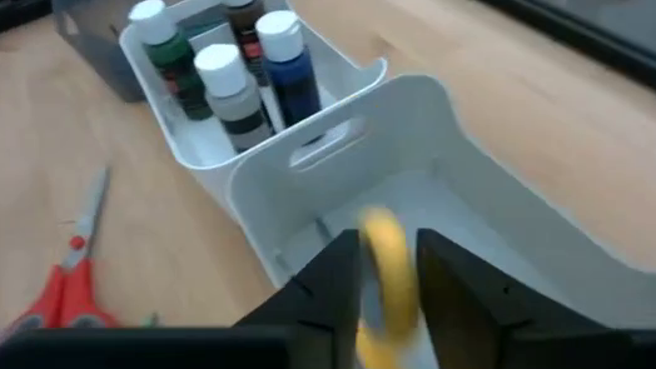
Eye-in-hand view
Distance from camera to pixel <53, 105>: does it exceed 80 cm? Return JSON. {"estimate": false}
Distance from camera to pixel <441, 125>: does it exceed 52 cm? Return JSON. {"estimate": false}
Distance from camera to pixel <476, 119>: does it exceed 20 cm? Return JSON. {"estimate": true}
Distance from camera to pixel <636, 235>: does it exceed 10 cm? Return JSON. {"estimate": true}
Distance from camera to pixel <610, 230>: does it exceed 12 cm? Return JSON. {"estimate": true}
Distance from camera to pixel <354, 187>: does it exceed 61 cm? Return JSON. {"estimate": false}
